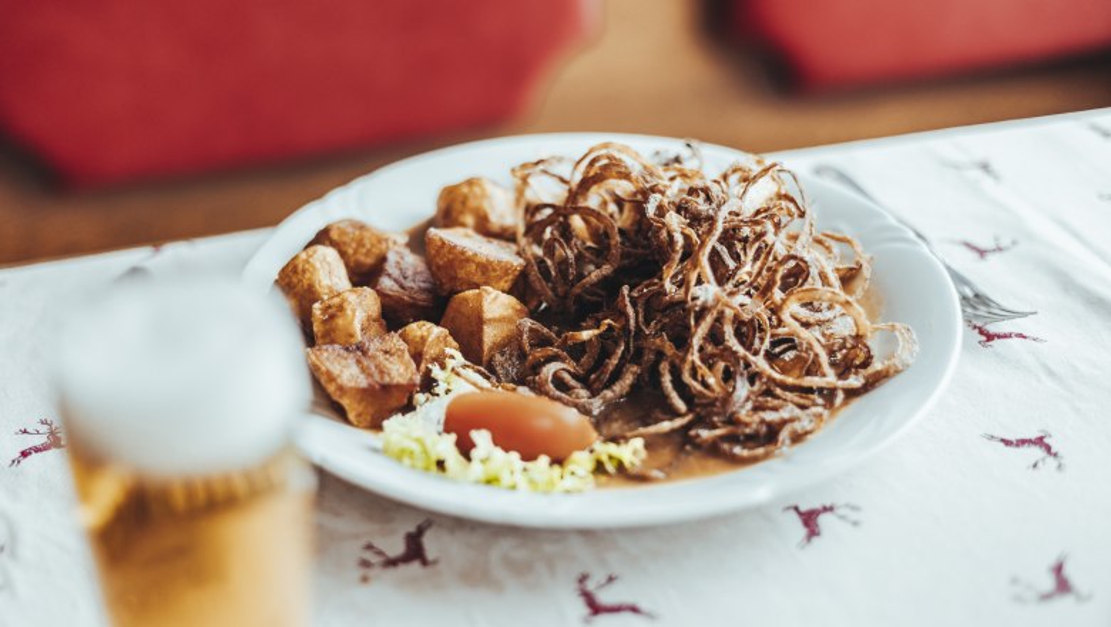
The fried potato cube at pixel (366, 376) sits 23.1 in from the camera.
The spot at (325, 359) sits 23.5 in from the camera.
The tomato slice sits 22.1 in from the camera.
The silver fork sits 26.9 in from the camera.
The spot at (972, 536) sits 21.3 in from the camera.
